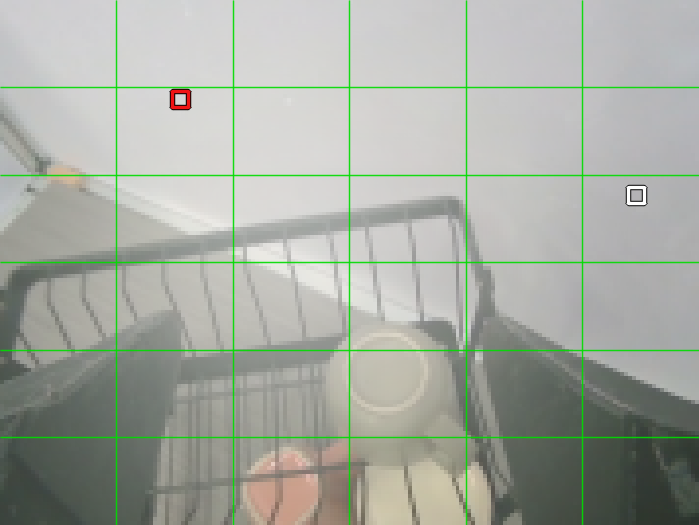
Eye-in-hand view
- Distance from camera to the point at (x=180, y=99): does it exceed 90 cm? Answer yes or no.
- no
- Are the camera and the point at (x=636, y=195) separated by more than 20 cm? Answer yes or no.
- yes
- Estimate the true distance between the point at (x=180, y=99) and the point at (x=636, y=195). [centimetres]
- 35.8 cm
